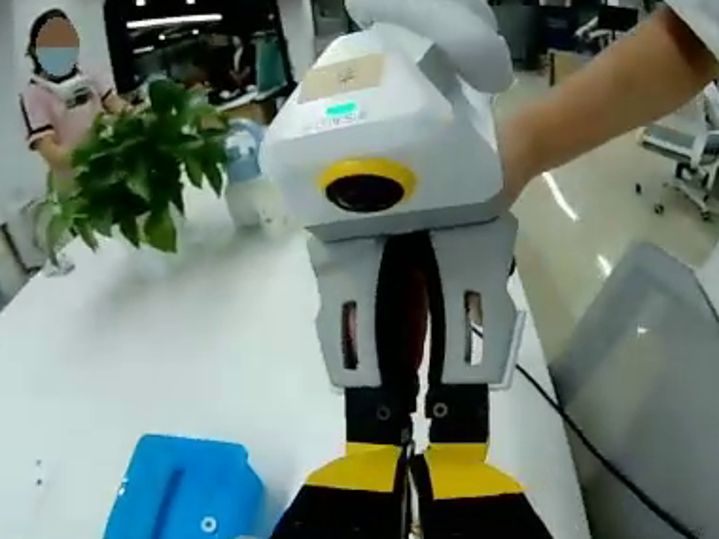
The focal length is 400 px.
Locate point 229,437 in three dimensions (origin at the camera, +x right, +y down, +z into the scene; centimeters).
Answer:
(-13.8, 17.3, 37.3)

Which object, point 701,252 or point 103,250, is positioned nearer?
point 103,250

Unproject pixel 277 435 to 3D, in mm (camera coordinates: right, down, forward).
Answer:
(-85, 164, 367)

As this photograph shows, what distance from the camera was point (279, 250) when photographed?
0.68 metres

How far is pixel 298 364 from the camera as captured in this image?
44.7 centimetres

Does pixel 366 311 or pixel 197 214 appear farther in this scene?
pixel 197 214

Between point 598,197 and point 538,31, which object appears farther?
point 538,31

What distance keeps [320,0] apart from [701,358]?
6.44 meters

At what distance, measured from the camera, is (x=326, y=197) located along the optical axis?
0.370ft

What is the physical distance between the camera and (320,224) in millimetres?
134

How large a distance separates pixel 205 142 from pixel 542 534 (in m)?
0.67

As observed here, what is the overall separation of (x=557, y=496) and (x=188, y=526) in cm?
32.2

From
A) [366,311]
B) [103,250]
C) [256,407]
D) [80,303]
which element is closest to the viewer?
[366,311]

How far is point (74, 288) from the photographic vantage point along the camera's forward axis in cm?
71.6

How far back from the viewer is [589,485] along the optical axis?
0.26 metres

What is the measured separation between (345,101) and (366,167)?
0.061 ft

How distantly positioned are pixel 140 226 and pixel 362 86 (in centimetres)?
59.9

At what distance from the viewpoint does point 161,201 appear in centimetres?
57.5

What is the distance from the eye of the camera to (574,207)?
7.017ft

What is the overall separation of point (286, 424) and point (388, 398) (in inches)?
10.70

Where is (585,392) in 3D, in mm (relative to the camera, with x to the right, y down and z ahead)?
(206, 118, 314)

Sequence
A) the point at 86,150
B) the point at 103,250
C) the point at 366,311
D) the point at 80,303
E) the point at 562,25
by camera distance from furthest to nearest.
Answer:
1. the point at 562,25
2. the point at 103,250
3. the point at 80,303
4. the point at 86,150
5. the point at 366,311

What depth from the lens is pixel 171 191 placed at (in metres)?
0.58
